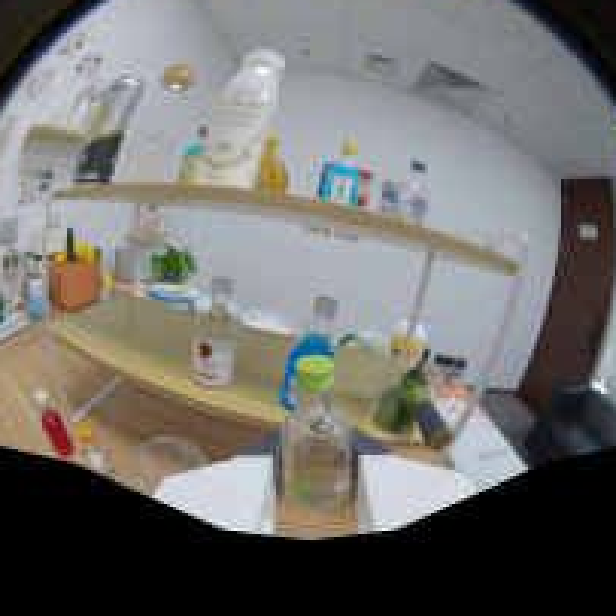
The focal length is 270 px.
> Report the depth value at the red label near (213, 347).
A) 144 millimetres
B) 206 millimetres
B
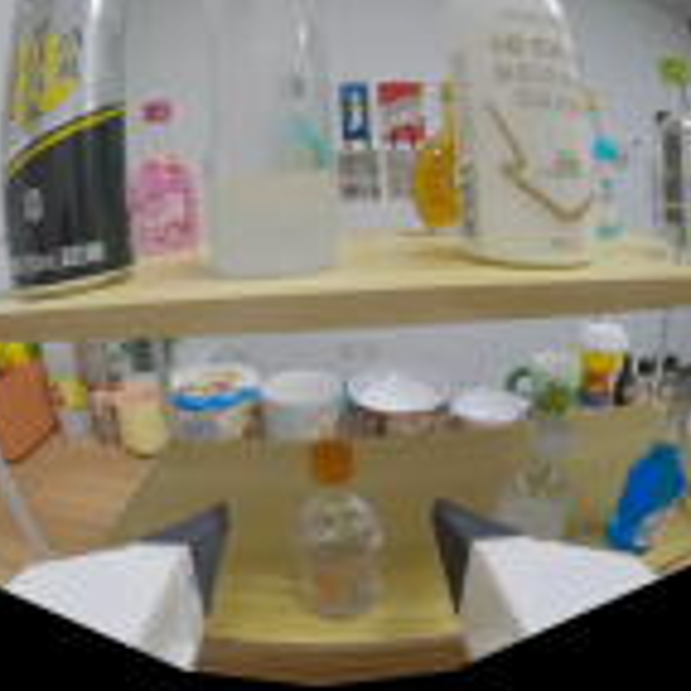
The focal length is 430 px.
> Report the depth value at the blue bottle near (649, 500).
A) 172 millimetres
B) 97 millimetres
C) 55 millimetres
A
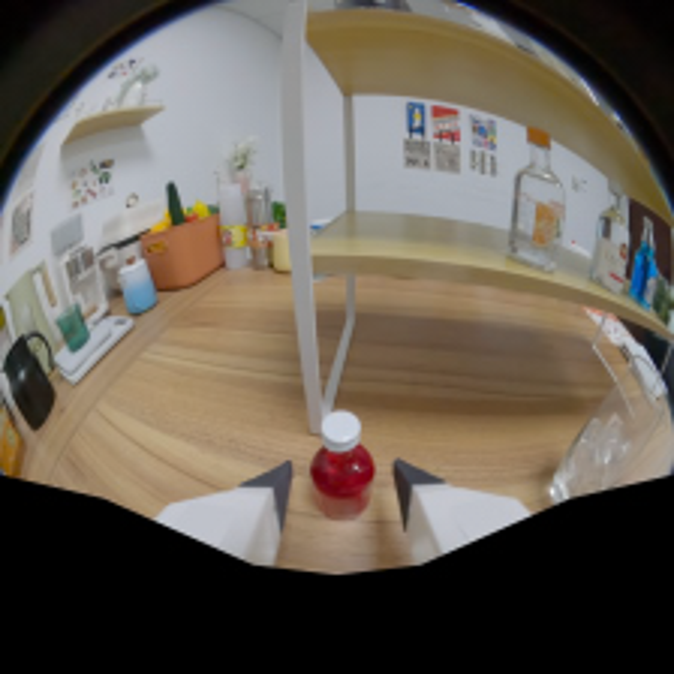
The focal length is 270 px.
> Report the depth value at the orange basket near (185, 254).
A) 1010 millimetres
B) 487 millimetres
B
